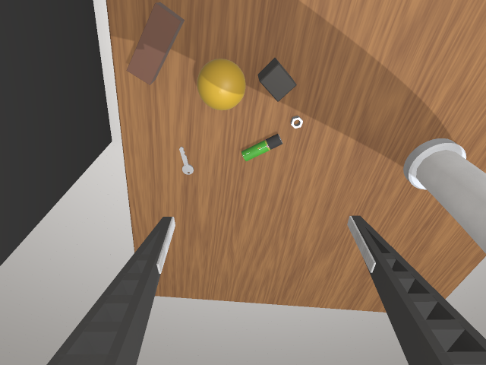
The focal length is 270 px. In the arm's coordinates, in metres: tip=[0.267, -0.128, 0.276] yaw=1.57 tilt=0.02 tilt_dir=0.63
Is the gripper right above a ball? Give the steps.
Ball: at (221, 84)
Spot straight below the gripper: (246, 81)
Gap right in the picture ~ -0.033 m
Gap up in the picture ~ 0.011 m
Picture right, in the arm's axes = (cos(yaw), sin(yaw)) = (cos(1.57), sin(1.57)) = (0.001, 1.000)
Picture up, in the arm's axes = (-sin(yaw), cos(yaw)) = (-1.000, 0.001)
Move = gap right * picture right + gap up * picture up = -0.033 * (0.001, 1.000) + 0.011 * (-1.000, 0.001) = (-0.011, -0.033) m
Target = tip + move = (0.267, -0.128) + (-0.011, -0.033) = (0.256, -0.161) m
Distance to move = sqrt((-0.011)**2 + (-0.033)**2) = 0.035 m
Lined up (within 0.02 m)? 0.035 >= 0.02, so no
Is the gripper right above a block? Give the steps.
Block: at (276, 80)
Spot straight below the gripper: (246, 81)
Gap right in the picture ~ 0.036 m
Gap up in the picture ~ 0.011 m
Picture right, in the arm's axes = (cos(yaw), sin(yaw)) = (cos(1.57), sin(1.57)) = (0.001, 1.000)
Picture up, in the arm's axes = (-sin(yaw), cos(yaw)) = (-1.000, 0.001)
Move = gap right * picture right + gap up * picture up = 0.036 * (0.001, 1.000) + 0.011 * (-1.000, 0.001) = (-0.011, 0.036) m
Target = tip + move = (0.267, -0.128) + (-0.011, 0.036) = (0.256, -0.092) m
Distance to move = sqrt((-0.011)**2 + 0.036**2) = 0.038 m
Lined up (within 0.02 m)? 0.038 >= 0.02, so no
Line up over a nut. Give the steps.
Nut: at (296, 125)
Spot straight below the gripper: (246, 81)
Gap right in the picture ~ 0.076 m
Gap up in the picture ~ -0.065 m
Picture right, in the arm's axes = (cos(yaw), sin(yaw)) = (cos(1.57), sin(1.57)) = (0.001, 1.000)
Picture up, in the arm's axes = (-sin(yaw), cos(yaw)) = (-1.000, 0.001)
Move = gap right * picture right + gap up * picture up = 0.076 * (0.001, 1.000) + (-0.065) * (-1.000, 0.001) = (0.065, 0.076) m
Target = tip + move = (0.267, -0.128) + (0.065, 0.076) = (0.332, -0.052) m
Distance to move = sqrt(0.065**2 + 0.076**2) = 0.100 m
Lined up to begin with (within 0.02 m)? 0.100 >= 0.02, so no
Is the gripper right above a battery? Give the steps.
Battery: at (262, 147)
Spot straight below the gripper: (246, 81)
Gap right in the picture ~ 0.023 m
Gap up in the picture ~ -0.096 m
Picture right, in the arm's axes = (cos(yaw), sin(yaw)) = (cos(1.57), sin(1.57)) = (0.001, 1.000)
Picture up, in the arm's axes = (-sin(yaw), cos(yaw)) = (-1.000, 0.001)
Move = gap right * picture right + gap up * picture up = 0.023 * (0.001, 1.000) + (-0.096) * (-1.000, 0.001) = (0.096, 0.023) m
Target = tip + move = (0.267, -0.128) + (0.096, 0.023) = (0.363, -0.105) m
Distance to move = sqrt(0.096**2 + 0.023**2) = 0.099 m
Lined up (within 0.02 m)? 0.099 >= 0.02, so no
